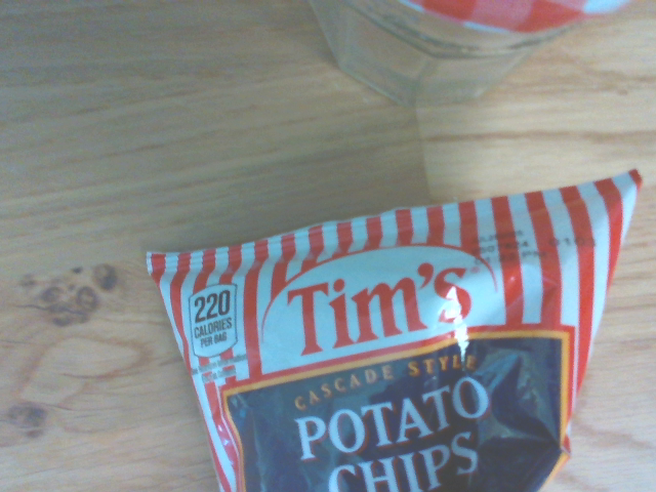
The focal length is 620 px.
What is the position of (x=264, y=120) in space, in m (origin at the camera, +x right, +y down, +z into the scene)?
(-0.020, -0.036, 0.189)

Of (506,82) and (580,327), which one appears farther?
(506,82)

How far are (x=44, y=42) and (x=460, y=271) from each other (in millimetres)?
138

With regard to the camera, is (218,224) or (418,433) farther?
(218,224)

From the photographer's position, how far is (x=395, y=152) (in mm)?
192

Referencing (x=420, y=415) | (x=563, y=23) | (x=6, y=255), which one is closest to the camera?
(x=563, y=23)

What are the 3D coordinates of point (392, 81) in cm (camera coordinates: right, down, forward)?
(1.7, -4.4, 17.4)

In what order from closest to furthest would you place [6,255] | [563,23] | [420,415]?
[563,23] < [420,415] < [6,255]

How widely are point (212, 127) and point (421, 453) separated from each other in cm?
11.1

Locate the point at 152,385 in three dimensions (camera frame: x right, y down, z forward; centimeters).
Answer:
(-5.3, 4.4, 18.8)

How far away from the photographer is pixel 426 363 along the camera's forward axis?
0.135 metres

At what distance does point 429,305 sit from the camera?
0.135m

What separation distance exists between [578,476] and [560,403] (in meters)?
0.074

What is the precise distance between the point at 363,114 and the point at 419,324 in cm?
8.0

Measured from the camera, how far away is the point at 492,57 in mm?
135

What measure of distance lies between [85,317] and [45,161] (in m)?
0.048

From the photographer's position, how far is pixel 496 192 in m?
0.194

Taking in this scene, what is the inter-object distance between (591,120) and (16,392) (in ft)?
0.634

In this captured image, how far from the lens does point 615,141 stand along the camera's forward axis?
0.642 feet

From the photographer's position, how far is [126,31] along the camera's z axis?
0.186 metres

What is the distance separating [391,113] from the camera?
0.191 meters

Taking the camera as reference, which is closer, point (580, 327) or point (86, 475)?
point (580, 327)

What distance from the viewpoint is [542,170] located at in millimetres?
195
